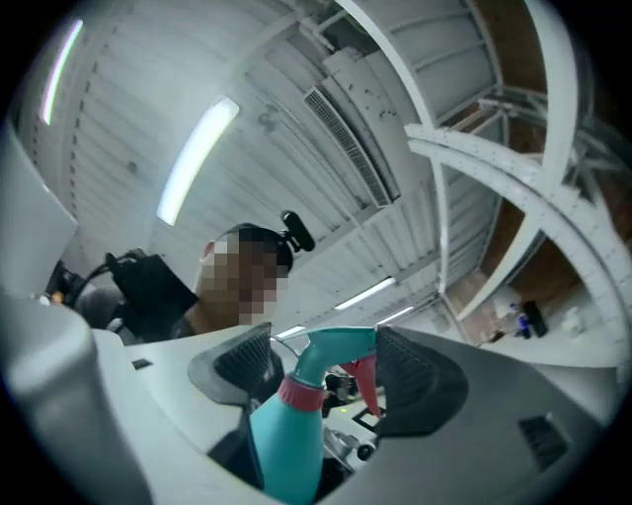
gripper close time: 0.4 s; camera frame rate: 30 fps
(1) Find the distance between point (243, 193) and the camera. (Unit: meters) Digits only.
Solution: 1.43
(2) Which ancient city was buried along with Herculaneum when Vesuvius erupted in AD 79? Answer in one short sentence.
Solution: Pompeii was buried in that eruption.
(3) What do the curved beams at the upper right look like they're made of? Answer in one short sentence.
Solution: They look like white-painted metal.
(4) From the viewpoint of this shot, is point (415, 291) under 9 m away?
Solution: Yes
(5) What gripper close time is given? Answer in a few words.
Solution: 0.4 s
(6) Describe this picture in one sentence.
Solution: A fisheye view from a gripper shows a teal spray bottle between two dark, ridged fingers, with a person whose face is pixelated and a pale ribbed ceiling with lights behind.
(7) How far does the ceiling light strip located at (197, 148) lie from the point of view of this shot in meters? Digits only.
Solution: 0.73
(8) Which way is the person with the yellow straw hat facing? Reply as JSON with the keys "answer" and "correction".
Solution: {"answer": null, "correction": "The person isn't wearing a yellow straw hat; there is a dark device strapped to their head."}
